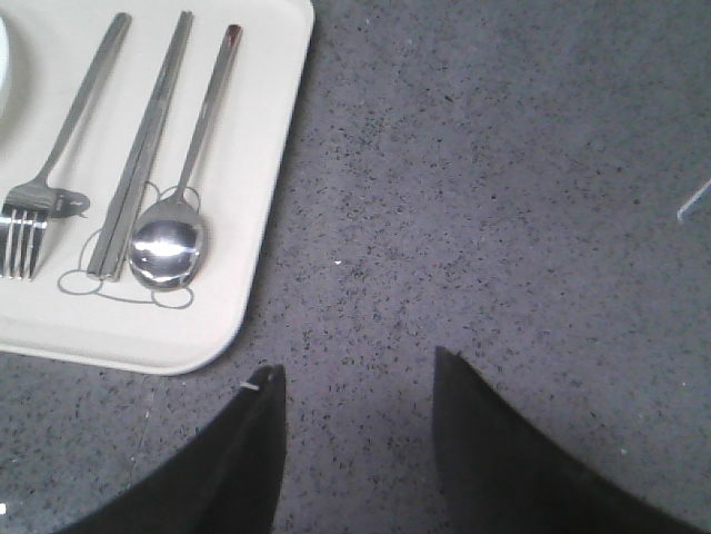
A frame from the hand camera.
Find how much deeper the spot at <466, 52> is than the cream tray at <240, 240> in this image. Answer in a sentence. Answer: Compared with the cream tray at <240, 240>, the spot at <466, 52> is farther from the lens by 70 mm.
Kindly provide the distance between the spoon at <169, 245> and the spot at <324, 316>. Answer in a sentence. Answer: The distance from the spoon at <169, 245> to the spot at <324, 316> is 90 mm.
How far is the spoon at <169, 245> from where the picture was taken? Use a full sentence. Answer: The distance between the camera and the spoon at <169, 245> comes out to 286 mm.
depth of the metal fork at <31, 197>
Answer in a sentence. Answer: From the lens, the metal fork at <31, 197> is about 292 mm away.
